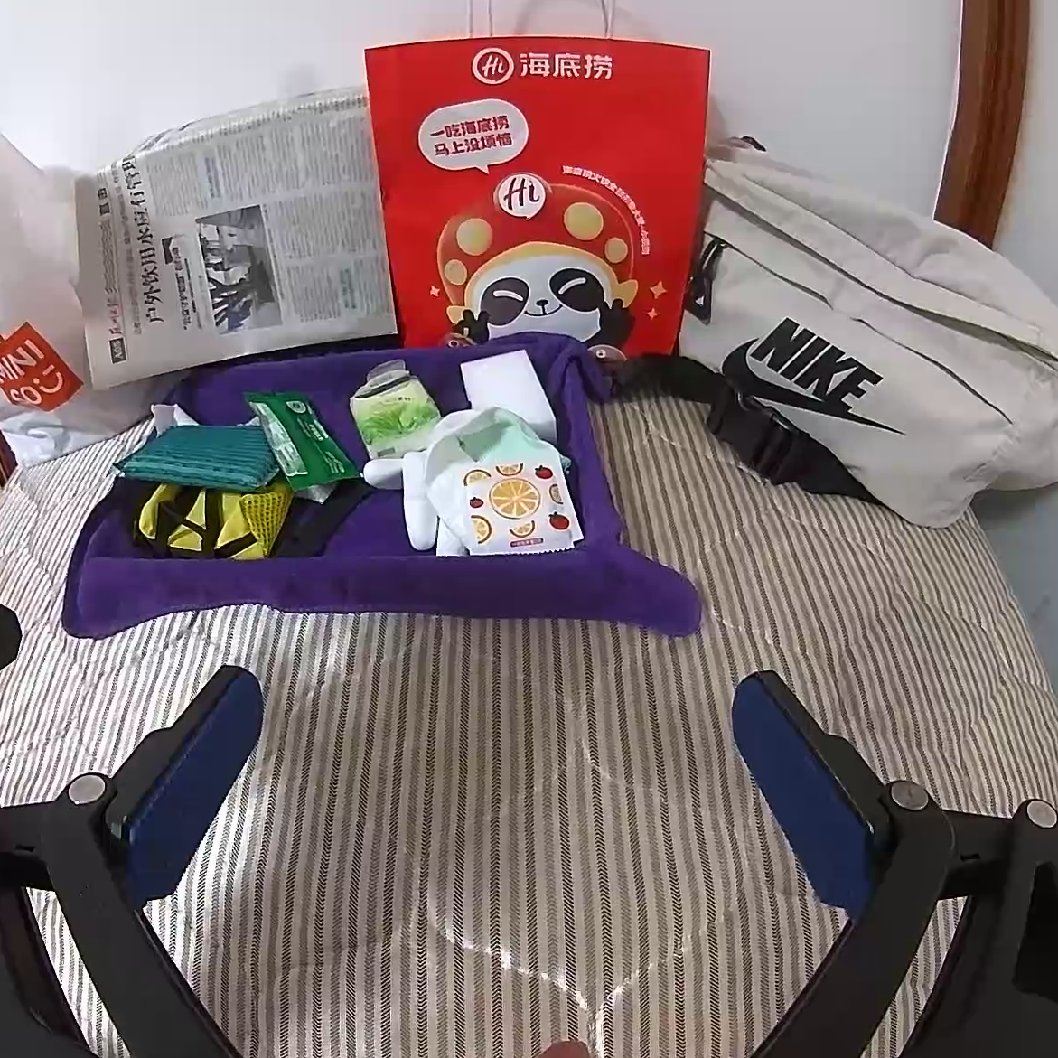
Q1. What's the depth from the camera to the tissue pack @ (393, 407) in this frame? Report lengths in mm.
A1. 375 millimeters

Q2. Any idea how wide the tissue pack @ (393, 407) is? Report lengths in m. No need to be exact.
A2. 0.06 meters

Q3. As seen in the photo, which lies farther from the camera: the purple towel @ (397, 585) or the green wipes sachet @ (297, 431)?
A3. the green wipes sachet

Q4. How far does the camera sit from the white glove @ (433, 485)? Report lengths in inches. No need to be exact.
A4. 13 inches

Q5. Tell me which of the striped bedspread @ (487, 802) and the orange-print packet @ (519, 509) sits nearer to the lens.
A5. the striped bedspread

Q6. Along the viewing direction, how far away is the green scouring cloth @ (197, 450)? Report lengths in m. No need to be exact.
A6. 0.33 meters

